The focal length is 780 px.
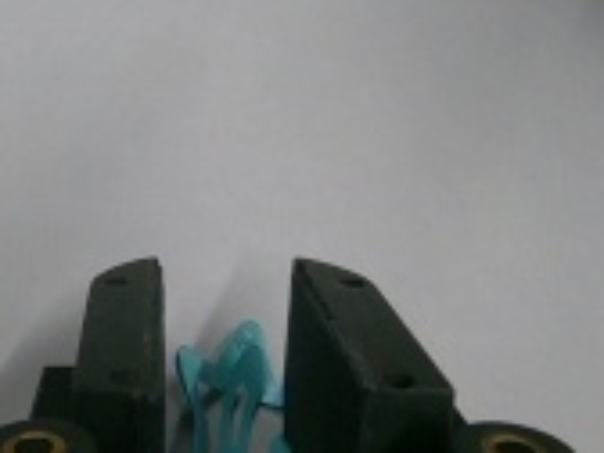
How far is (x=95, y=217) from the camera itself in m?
0.125

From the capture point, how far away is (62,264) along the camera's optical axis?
0.387 ft

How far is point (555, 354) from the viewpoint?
0.444ft

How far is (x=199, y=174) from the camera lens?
0.448 feet

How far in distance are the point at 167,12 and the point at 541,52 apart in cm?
8.2

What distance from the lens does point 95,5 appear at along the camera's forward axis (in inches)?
6.13

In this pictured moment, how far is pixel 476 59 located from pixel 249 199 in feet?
0.224

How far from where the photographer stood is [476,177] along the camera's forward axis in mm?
155

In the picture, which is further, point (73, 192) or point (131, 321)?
point (73, 192)

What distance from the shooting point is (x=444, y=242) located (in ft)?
0.469

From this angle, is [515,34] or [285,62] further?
[515,34]

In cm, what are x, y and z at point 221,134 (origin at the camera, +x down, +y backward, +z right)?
(-1.7, -14.4, -1.5)

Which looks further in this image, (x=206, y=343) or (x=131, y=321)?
(x=206, y=343)

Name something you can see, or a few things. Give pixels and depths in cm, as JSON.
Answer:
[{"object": "small teal plastic clip", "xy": [231, 422], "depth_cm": 10.9}]

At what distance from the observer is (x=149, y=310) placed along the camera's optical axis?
84 millimetres

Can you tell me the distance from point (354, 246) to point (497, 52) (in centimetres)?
6.8

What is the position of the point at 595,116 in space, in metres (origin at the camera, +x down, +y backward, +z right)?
(-0.022, -0.176, 0.059)

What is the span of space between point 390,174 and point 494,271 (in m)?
0.025
